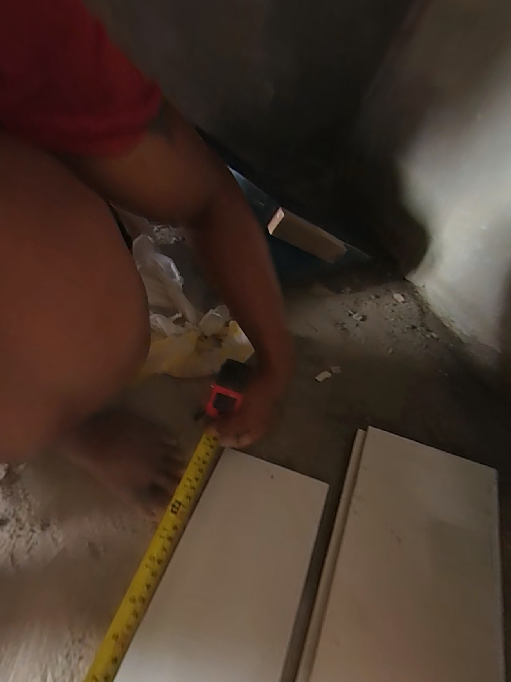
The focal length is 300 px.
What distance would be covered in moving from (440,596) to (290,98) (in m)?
1.06

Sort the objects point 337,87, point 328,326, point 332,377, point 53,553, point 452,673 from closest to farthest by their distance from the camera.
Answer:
1. point 452,673
2. point 53,553
3. point 332,377
4. point 328,326
5. point 337,87

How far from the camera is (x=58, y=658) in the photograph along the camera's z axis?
0.977 ft

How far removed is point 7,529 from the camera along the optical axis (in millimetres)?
380

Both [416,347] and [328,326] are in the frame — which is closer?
[416,347]

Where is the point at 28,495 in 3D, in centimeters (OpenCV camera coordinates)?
(-30.4, 20.7, 40.7)

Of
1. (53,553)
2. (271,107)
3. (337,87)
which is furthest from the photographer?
(271,107)

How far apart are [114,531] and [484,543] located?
0.41 metres

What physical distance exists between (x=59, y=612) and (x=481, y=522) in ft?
1.51

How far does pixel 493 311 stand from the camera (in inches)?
17.56

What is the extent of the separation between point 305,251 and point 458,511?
0.41m

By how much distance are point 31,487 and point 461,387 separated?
0.63 metres

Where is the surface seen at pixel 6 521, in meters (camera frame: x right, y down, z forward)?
(-0.317, 0.230, 0.387)

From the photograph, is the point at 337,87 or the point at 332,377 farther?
the point at 337,87

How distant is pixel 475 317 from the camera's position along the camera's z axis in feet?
1.57

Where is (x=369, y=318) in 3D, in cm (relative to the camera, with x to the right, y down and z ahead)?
(21.6, -4.3, 57.5)

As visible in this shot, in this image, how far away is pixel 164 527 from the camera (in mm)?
310

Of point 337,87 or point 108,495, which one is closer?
point 108,495

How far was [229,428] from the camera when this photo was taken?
1.173 feet

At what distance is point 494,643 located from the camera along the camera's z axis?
0.853 feet

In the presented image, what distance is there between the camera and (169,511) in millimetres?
318

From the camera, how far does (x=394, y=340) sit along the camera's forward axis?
1.756 ft

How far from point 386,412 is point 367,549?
184 millimetres
